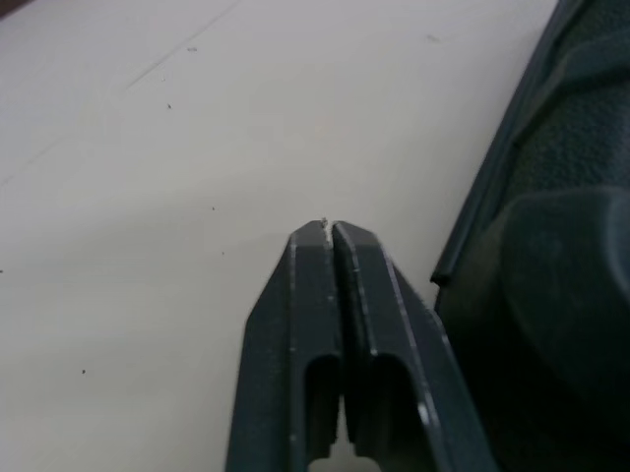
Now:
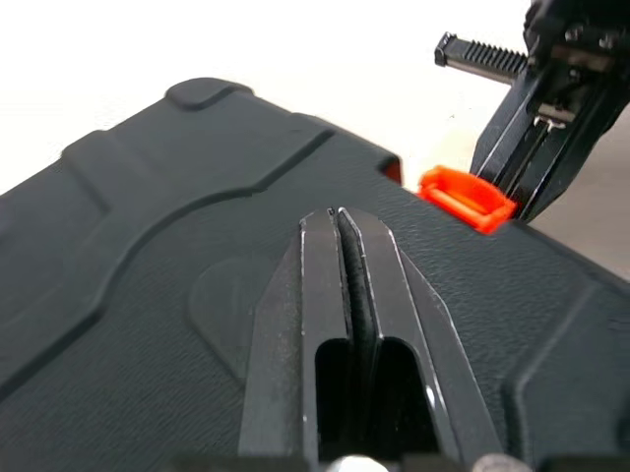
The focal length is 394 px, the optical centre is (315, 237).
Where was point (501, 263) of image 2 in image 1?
moved
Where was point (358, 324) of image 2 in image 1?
on the gripper
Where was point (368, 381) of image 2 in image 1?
on the gripper
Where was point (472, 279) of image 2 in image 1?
moved
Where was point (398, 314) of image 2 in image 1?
on the gripper
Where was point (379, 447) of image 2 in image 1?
on the gripper
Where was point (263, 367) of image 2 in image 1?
on the gripper
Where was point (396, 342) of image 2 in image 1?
on the gripper
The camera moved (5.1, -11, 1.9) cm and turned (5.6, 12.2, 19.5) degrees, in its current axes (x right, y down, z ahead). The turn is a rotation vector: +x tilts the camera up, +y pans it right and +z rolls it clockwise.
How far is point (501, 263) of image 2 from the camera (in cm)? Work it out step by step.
Same point in image 1: it moved, so can't triangulate
Estimated depth ≈ 11.1 cm
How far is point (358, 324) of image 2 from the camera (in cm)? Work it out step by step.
Same point in image 1: it moves with the camera, so can't triangulate
Estimated depth ≈ 6.3 cm
